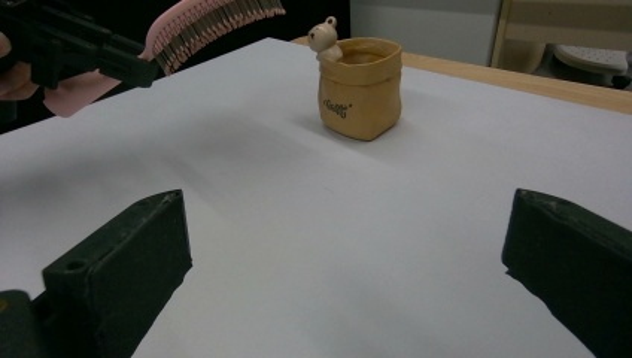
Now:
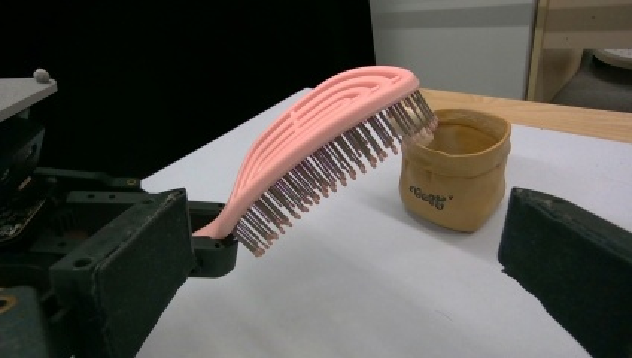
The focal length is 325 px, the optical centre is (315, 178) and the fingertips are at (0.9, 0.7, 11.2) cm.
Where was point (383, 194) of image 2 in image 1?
[310, 116]
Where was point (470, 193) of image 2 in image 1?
[365, 101]
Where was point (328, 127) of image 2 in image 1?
out of view
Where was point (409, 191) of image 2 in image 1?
[323, 105]
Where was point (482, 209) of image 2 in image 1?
[377, 119]
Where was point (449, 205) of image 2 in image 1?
[350, 113]
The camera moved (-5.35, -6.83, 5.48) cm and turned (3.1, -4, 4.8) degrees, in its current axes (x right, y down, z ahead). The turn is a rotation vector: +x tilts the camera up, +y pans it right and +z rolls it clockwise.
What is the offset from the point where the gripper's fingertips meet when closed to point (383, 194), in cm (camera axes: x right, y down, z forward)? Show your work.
In image 1: (310, 116)
Lens distortion: small
With the camera's turn undone = (310, 116) rotated by (-3.1, 4, -4.8) degrees = (328, 134)
Shift in y = 134 − 194 = -60 px
Pixels from centre = 134 − 178 = -44 px
Depth = (focal length × move down − pixels from centre × move ahead) / shift = (325 × (-6.83) − (-44) × 5.48) / (-60) = (-2219.75 − (-241.12)) / (-60) = -1978.63 / (-60) = 33.0 cm
Right of the camera = (x − centre x) × depth / focal length = (383 − 315) × 33.0 / 325 = 6.9 cm
Down from the camera = (y − centre y) × depth / focal length = (194 − 178) × 33.0 / 325 = 1.6 cm
From the fingertips = (right, down, depth) − fingertips = (6.9, 1.6, 33.0) − (0.9, 0.7, 11.2) = (6.0, 0.9, 21.8) cm
Between the fingers? no
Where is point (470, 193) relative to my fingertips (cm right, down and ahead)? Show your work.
In image 1: (365, 101)
Lens distortion: small
With the camera's turn undone = (365, 101) rotated by (-3.1, 4, -4.8) degrees = (382, 114)
Shift in x = 382 − 470 = -88 px
Pixels from centre = 382 − 315 = 67 px
Depth = (focal length × move right − pixels from centre × move ahead) / shift = (325 × (-5.35) − 67 × 5.48) / (-88) = (-1738.75 − 367.16) / (-88) = -2105.91 / (-88) = 23.9 cm
Right of the camera = (x − centre x) × depth / focal length = (470 − 315) × 23.9 / 325 = 11.4 cm
Down from the camera = (y − centre y) × depth / focal length = (193 − 178) × 23.9 / 325 = 1.1 cm
From the fingertips = (right, down, depth) − fingertips = (11.4, 1.1, 23.9) − (0.9, 0.7, 11.2) = (10.5, 0.4, 12.7) cm
Between the fingers? no
